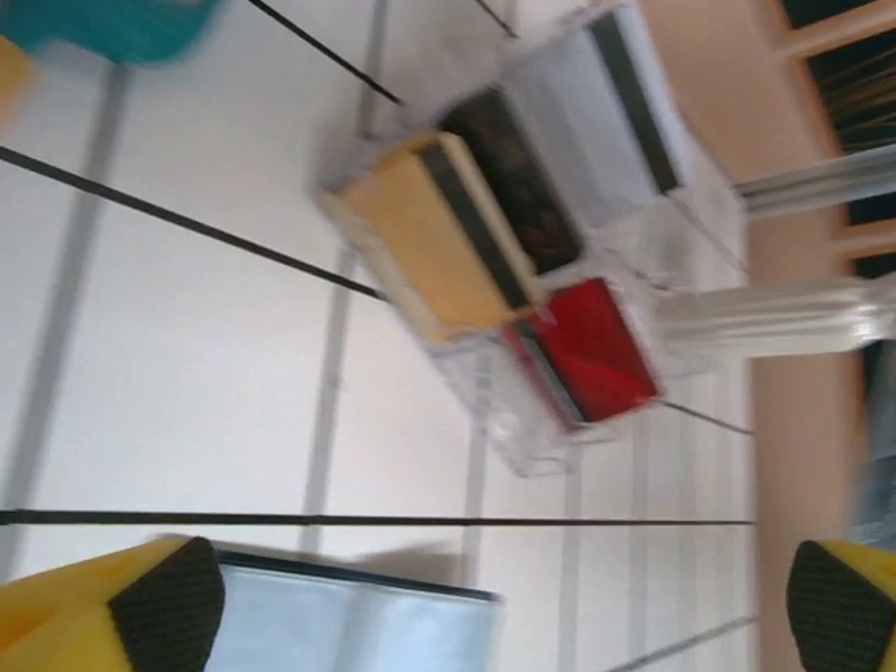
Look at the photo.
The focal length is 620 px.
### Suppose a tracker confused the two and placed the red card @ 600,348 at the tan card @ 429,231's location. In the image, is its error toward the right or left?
left

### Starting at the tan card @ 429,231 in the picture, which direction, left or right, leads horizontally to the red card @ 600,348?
right

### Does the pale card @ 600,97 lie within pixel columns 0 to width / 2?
no

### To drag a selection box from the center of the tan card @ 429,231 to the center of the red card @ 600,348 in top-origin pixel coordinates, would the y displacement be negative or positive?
positive

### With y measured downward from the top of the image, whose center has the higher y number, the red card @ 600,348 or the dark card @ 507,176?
the red card

